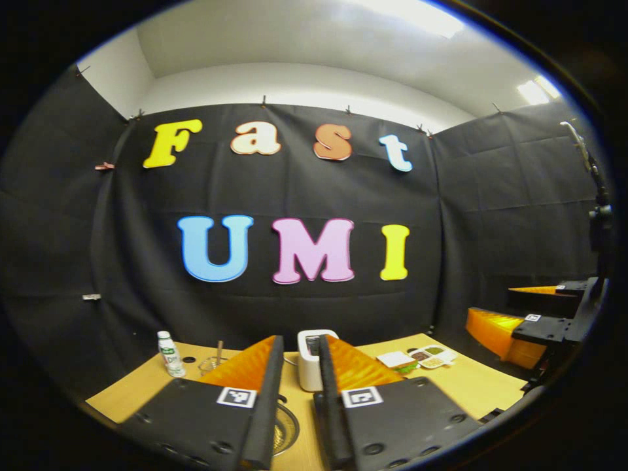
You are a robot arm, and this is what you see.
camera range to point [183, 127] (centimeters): 83.0
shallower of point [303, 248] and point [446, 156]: point [303, 248]
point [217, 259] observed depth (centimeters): 81.6
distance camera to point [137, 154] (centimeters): 75.4
